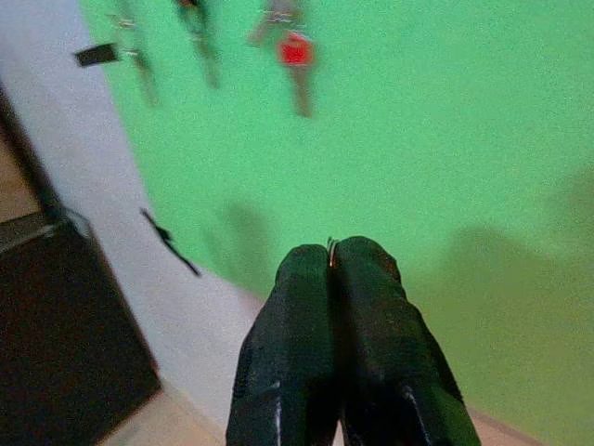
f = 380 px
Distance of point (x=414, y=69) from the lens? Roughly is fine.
approx. 19 cm

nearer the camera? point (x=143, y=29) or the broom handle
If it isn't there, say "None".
None

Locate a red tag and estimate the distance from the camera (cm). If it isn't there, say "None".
(x=295, y=52), 22 cm

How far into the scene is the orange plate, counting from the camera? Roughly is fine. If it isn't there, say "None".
None

